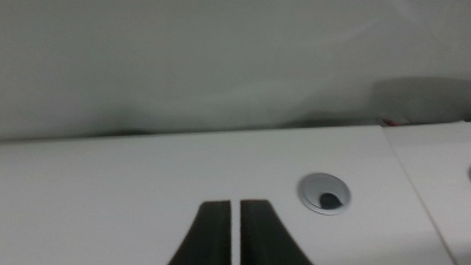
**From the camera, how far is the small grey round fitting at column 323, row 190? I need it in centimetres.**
About 55.5 cm

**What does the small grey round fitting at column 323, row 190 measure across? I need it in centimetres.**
About 5.3 cm

